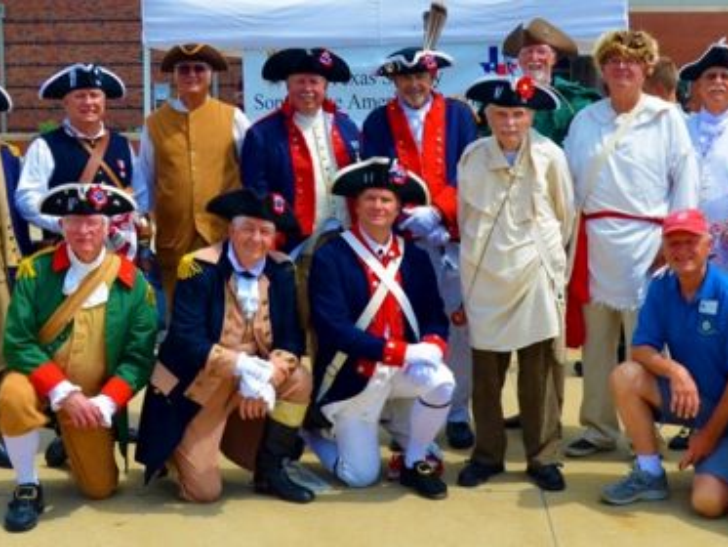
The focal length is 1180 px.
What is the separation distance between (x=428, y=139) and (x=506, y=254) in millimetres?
890

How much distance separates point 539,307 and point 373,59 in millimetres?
4220

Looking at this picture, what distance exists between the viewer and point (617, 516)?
4618 millimetres

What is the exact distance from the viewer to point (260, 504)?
4780 mm

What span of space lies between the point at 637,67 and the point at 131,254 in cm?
238

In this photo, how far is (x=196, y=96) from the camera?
5557mm

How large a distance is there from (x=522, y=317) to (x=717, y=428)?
87 cm

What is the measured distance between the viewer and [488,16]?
8.45 m

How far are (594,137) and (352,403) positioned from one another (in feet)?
5.20

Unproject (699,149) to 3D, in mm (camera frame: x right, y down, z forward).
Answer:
(1576, -582, 5547)

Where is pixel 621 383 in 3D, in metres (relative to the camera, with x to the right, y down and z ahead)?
(1.03, 0.44, 4.73)

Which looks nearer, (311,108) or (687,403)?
(687,403)

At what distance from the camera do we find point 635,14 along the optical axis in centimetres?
1804

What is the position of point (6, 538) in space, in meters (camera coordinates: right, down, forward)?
(-1.33, 0.98, 4.36)

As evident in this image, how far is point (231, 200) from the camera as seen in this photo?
4744mm

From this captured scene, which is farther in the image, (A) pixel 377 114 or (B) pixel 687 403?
(A) pixel 377 114

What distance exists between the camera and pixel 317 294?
492 cm

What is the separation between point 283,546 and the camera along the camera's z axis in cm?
432

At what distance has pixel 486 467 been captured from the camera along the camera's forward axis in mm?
5030

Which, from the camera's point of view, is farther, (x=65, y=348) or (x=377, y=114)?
(x=377, y=114)

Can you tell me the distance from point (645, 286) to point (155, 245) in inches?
91.2
